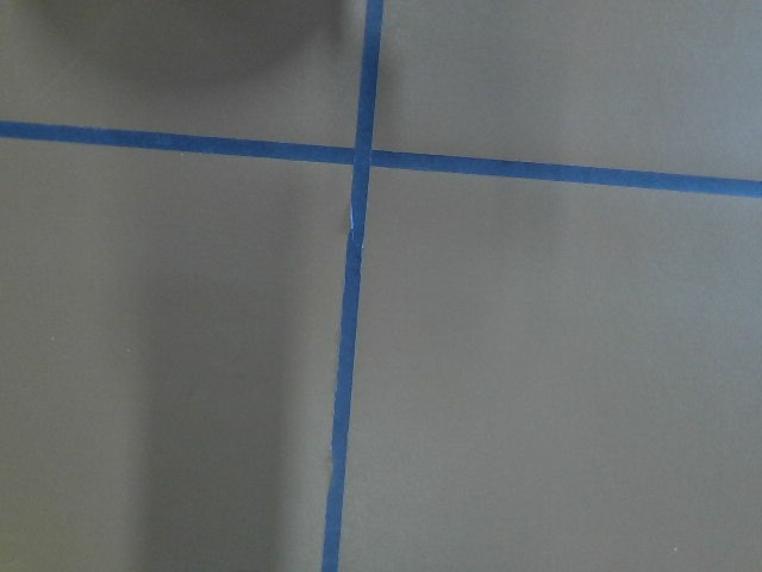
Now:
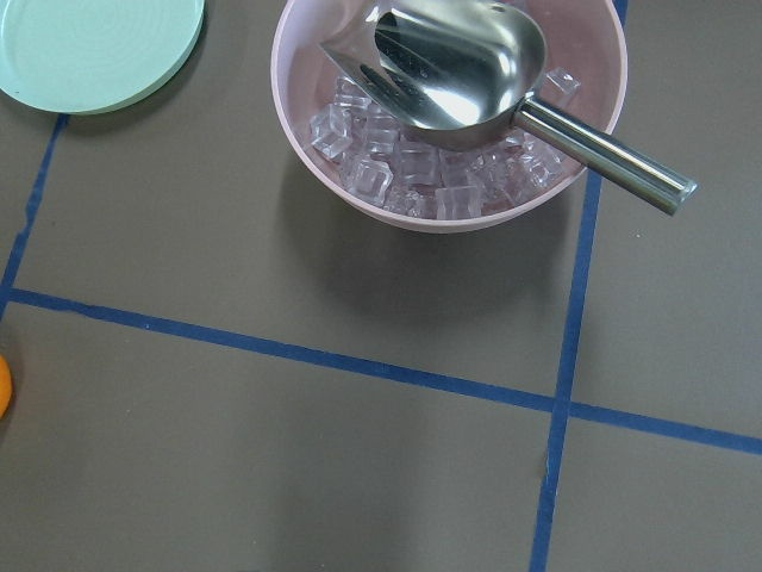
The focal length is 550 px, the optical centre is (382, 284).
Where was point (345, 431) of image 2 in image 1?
[132, 212]
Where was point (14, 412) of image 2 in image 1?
out of view
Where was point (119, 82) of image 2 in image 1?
out of view
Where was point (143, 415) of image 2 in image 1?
out of view
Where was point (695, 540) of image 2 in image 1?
[506, 275]
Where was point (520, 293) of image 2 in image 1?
[310, 35]
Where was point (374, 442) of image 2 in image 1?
[165, 220]
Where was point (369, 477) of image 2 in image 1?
[164, 256]
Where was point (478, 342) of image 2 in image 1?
[267, 97]
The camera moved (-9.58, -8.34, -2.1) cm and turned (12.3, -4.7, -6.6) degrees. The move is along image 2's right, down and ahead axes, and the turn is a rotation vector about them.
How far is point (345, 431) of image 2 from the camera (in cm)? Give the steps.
Same point in image 1: (132, 212)
Lens distortion: small
Without the rotation = (132, 212) rotated by (-12.3, 4.7, 6.6) degrees = (190, 306)
Disparity in x = 190 - 345 = -155 px
Pixels from centre = 190 - 382 = -192 px
Depth = (focal length * move right - pixels from centre * move ahead) / disparity = (550 * (-9.58) - (-192) * (-2.1)) / (-155) = (-5269 - 403.2) / (-155) = -5672.2 / (-155) = 36.6 cm
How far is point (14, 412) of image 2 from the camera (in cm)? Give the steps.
Same point in image 1: out of view, so can't triangulate
Depth: about 37.9 cm
